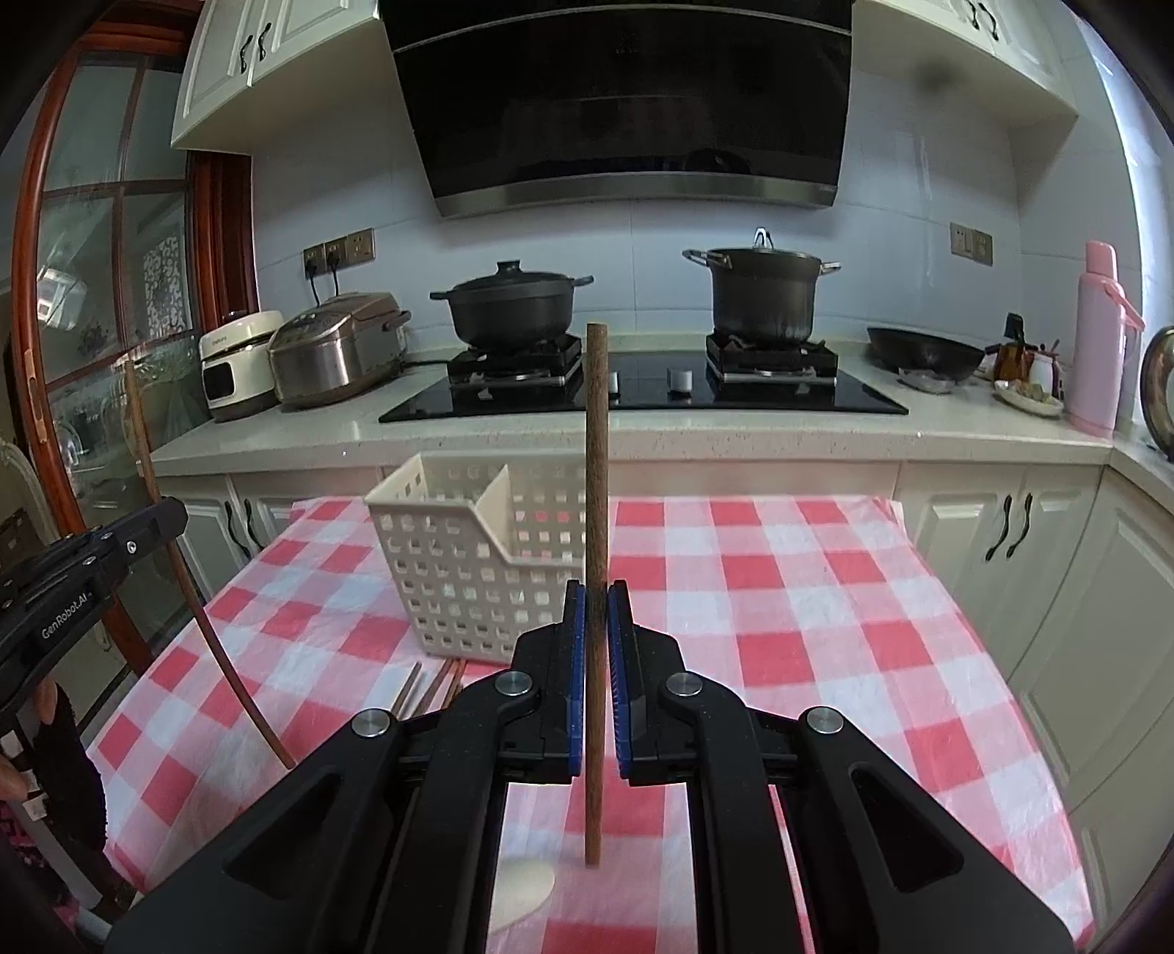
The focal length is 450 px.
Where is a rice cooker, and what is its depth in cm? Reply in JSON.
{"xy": [234, 352], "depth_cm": 78.3}
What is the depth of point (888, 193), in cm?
77.9
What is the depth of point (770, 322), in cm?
66.2
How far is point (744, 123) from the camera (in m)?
0.648
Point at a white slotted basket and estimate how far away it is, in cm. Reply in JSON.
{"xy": [478, 534], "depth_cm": 26.7}
